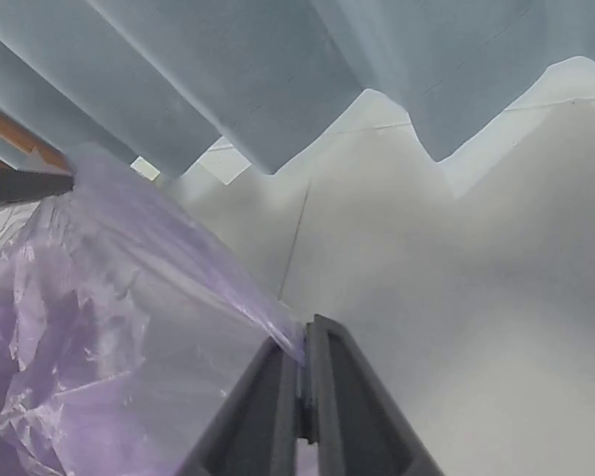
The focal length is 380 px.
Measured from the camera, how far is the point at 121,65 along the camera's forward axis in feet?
1.239

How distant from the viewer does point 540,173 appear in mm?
300

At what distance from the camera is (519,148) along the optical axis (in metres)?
0.318

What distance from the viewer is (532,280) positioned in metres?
0.277

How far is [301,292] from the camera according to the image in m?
0.392

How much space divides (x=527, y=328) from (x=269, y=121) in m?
0.294

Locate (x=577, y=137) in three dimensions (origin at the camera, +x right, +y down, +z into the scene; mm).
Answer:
(256, -78, 288)

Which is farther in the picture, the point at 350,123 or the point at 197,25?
the point at 350,123

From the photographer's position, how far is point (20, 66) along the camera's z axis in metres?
0.433

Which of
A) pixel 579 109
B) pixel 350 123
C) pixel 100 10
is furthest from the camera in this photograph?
pixel 350 123

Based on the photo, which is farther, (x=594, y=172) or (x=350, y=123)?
(x=350, y=123)

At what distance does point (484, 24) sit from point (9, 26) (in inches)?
17.65

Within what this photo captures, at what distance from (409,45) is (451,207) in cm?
17.3

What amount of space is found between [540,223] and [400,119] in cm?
18.8

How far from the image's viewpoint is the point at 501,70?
0.261 metres

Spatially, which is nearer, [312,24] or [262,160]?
[312,24]

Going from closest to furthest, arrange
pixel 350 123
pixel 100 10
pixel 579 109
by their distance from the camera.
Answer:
1. pixel 100 10
2. pixel 579 109
3. pixel 350 123

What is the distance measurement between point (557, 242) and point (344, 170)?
0.230 metres

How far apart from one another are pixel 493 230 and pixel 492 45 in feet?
0.509

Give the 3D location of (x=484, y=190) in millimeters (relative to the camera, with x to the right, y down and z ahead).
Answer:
(171, -37, 326)

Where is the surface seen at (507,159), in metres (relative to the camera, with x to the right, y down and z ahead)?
(0.197, -0.066, 0.322)

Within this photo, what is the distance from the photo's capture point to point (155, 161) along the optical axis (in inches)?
19.29

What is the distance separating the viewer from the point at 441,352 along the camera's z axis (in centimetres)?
29.8
